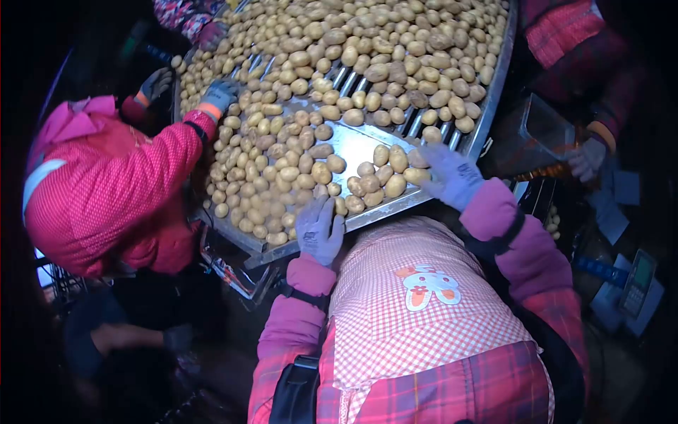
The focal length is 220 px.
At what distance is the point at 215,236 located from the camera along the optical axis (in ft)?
2.21

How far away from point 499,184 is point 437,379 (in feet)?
0.94

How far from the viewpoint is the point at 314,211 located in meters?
0.43

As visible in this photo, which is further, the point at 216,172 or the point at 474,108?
the point at 216,172

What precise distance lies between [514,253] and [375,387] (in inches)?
10.80

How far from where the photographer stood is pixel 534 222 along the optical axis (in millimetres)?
247

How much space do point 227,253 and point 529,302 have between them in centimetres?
85.6

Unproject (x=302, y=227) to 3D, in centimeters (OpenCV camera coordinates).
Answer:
(-10.3, 0.7, 43.5)

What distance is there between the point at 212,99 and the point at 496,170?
1.23m

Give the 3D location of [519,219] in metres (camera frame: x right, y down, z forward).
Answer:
(0.252, -0.006, 0.259)

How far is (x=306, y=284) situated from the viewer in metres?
0.38

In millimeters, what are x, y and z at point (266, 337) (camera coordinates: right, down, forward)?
(-150, 197, 317)

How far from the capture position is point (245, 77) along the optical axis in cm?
44.8

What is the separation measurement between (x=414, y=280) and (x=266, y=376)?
22.8 cm

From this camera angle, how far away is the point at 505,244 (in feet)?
0.89

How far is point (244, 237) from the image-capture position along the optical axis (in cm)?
50.3

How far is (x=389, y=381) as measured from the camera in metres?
0.14

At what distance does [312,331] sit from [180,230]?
472 mm

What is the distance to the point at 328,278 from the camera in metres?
0.39
